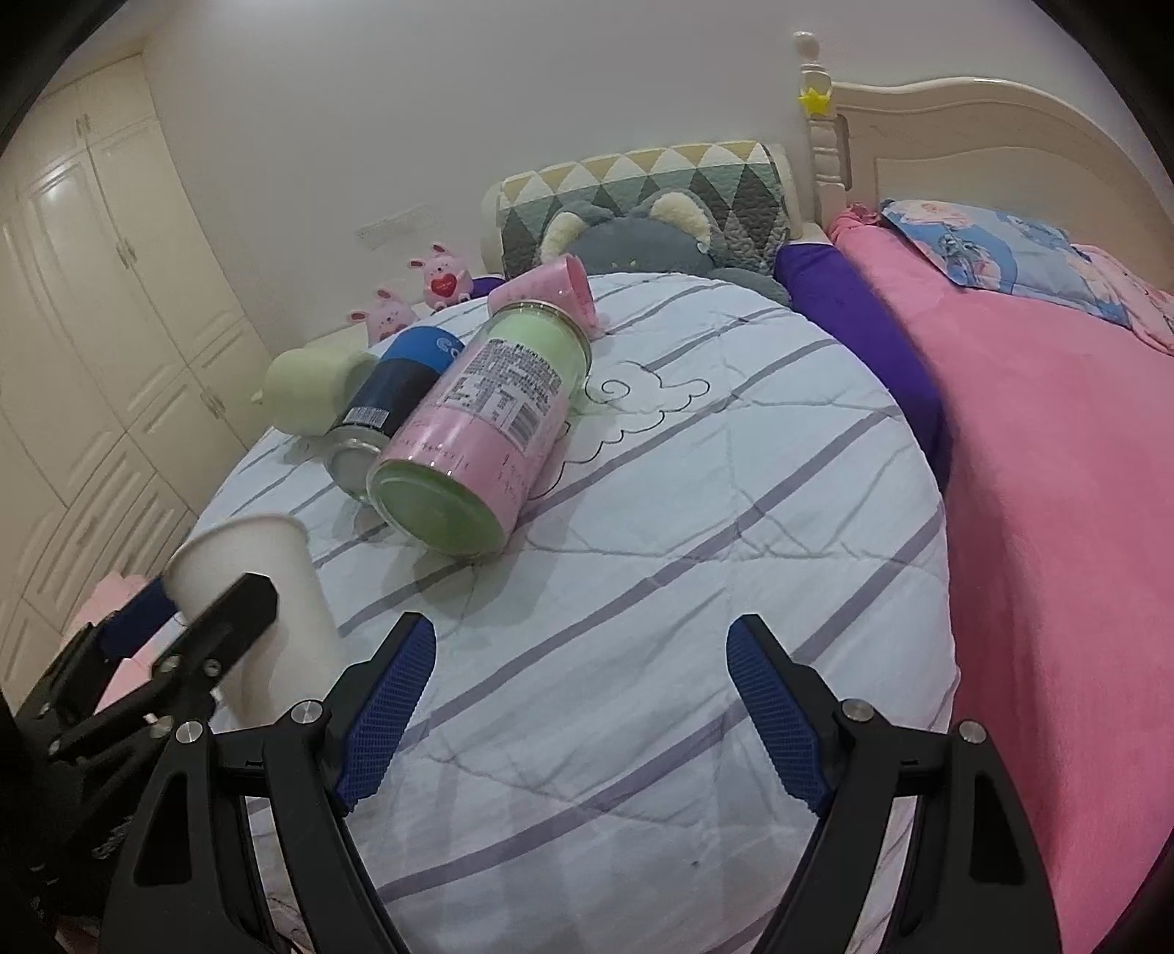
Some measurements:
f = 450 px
open gripper how much for the pink canister @ column 454, row 478?
1) 31 millimeters
2) 58 millimeters
3) 16 millimeters
2
Checking: how far is the white paper cup @ column 299, row 657 from the pink cup @ column 556, row 282?
1) 270 millimeters
2) 152 millimeters
1
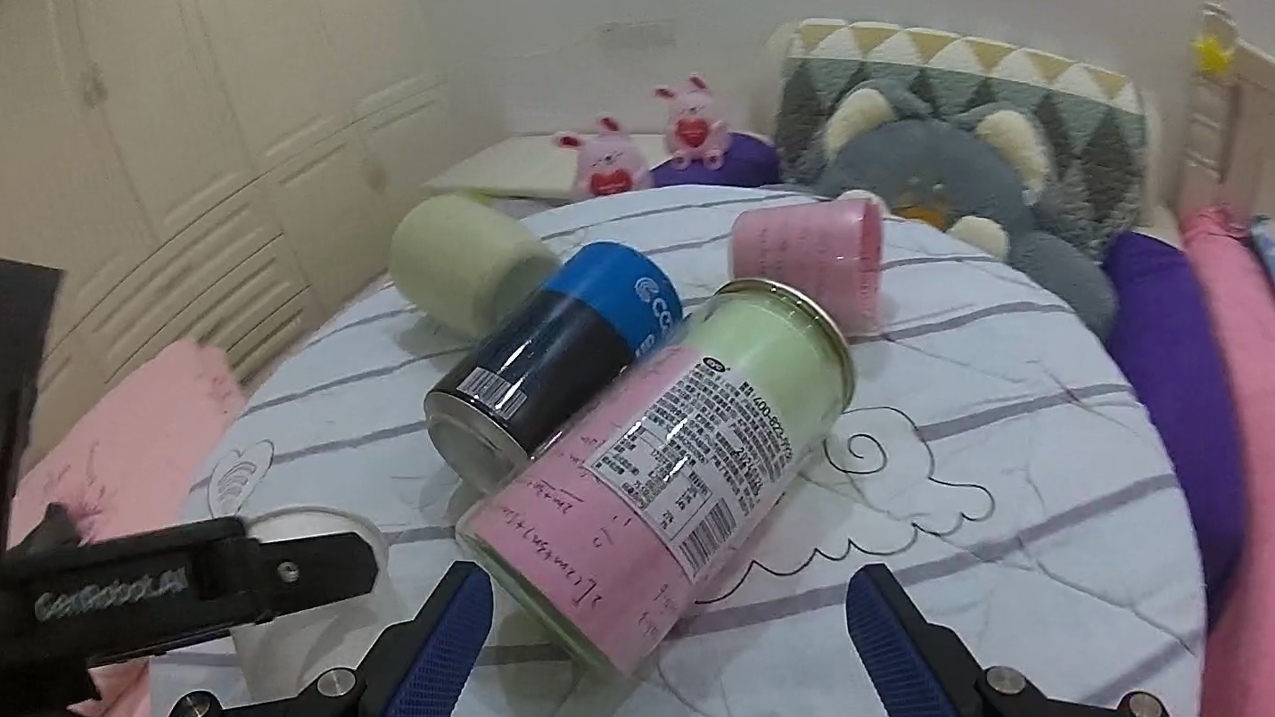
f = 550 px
Checking: how far is the white paper cup @ column 283, row 656 from the pink canister @ column 629, row 515?
1) 113 millimeters
2) 63 millimeters
3) 203 millimeters
4) 364 millimeters
1
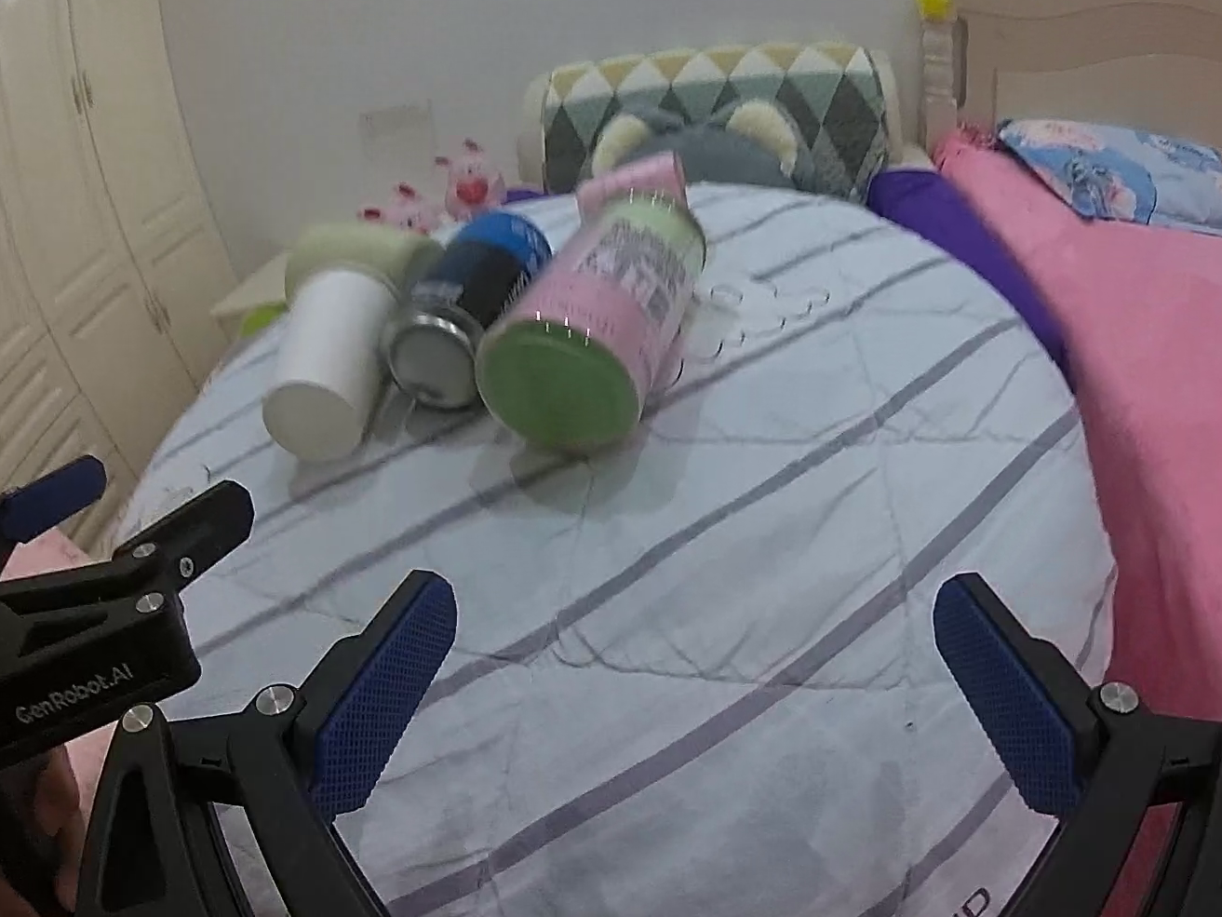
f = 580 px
Checking: how far is the white paper cup @ column 316, row 410 from the pink canister @ column 564, row 371?
1) 236 millimeters
2) 125 millimeters
2
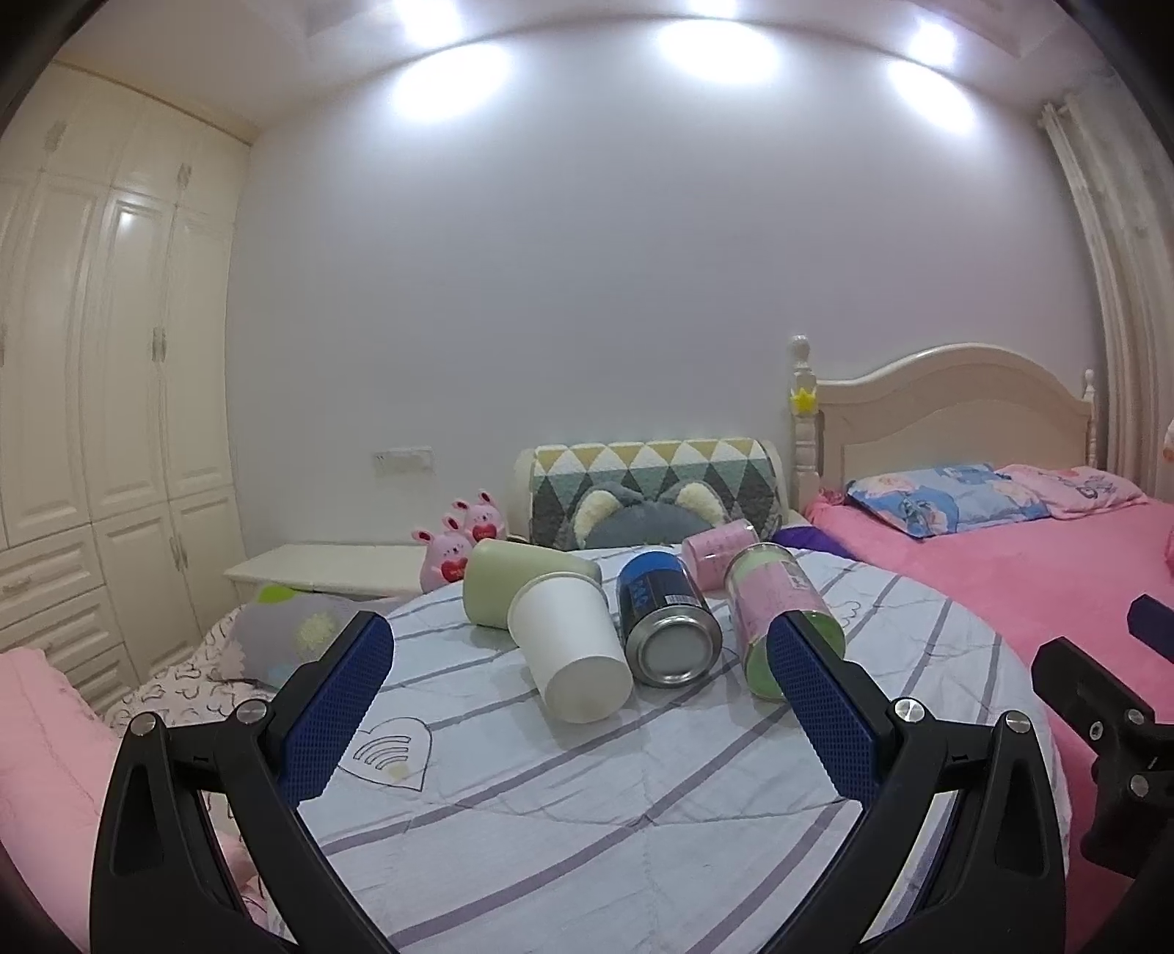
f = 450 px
Checking: how far is the white paper cup @ column 560, row 621 from the small pink cup @ column 706, row 555?
1) 201 millimeters
2) 68 millimeters
3) 117 millimeters
1
